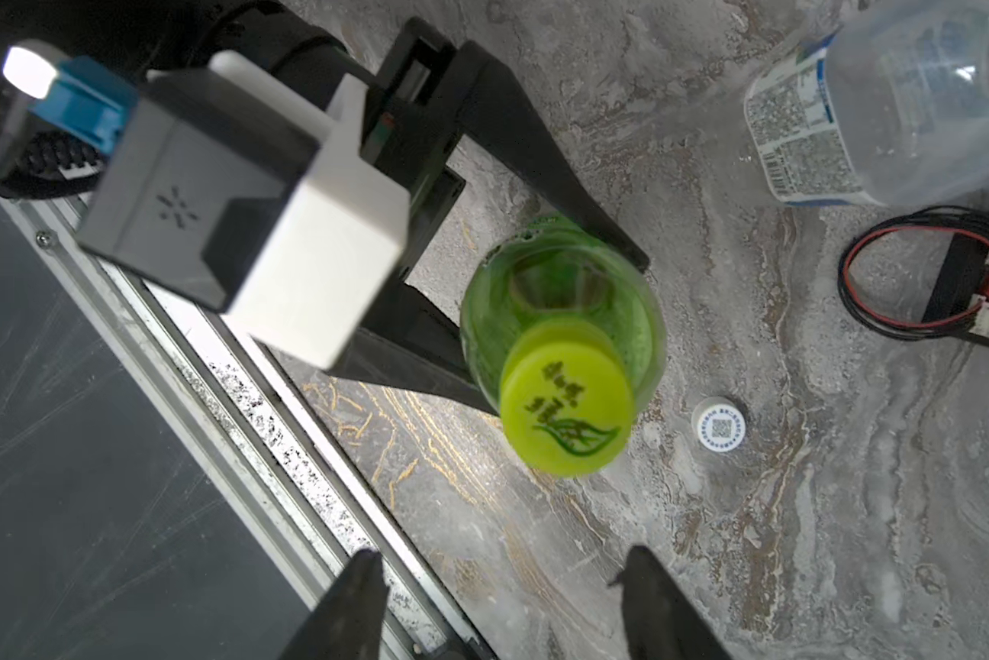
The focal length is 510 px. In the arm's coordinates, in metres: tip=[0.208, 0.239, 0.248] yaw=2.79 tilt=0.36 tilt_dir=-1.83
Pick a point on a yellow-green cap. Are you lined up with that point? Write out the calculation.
Yellow-green cap: at (568, 411)
Where the gripper would land: (521, 330)
Error right in the image ~ 0.012 m
Error up in the image ~ 0.023 m (as if seen from straight overhead; perspective puts the point's pixel below the landing spot)
Image right, in the arm's axes = (cos(yaw), sin(yaw)) = (cos(2.79), sin(2.79)) = (-0.939, 0.344)
Image up, in the arm's axes = (-sin(yaw), cos(yaw)) = (-0.344, -0.939)
Move = error right * image right + error up * image up = 0.012 * (-0.939, 0.344) + 0.023 * (-0.344, -0.939) = (-0.019, -0.017) m
Target = tip + move = (0.208, 0.239) + (-0.019, -0.017) = (0.189, 0.222) m
Length of the move = sqrt((-0.019)**2 + (-0.017)**2) = 0.025 m
Lined up (within 0.02 m)? 0.025 >= 0.02, so no
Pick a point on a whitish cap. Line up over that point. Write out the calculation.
Whitish cap: at (718, 428)
Where the gripper would land: (521, 330)
Error right in the image ~ 0.124 m
Error up in the image ~ -0.054 m
Image right, in the arm's axes = (cos(yaw), sin(yaw)) = (cos(2.79), sin(2.79)) = (-0.939, 0.344)
Image up, in the arm's axes = (-sin(yaw), cos(yaw)) = (-0.344, -0.939)
Move = error right * image right + error up * image up = 0.124 * (-0.939, 0.344) + (-0.054) * (-0.344, -0.939) = (-0.098, 0.093) m
Target = tip + move = (0.208, 0.239) + (-0.098, 0.093) = (0.110, 0.332) m
Length of the move = sqrt((-0.098)**2 + 0.093**2) = 0.135 m
Lined up before the move (within 0.02 m)? 0.135 >= 0.02, so no
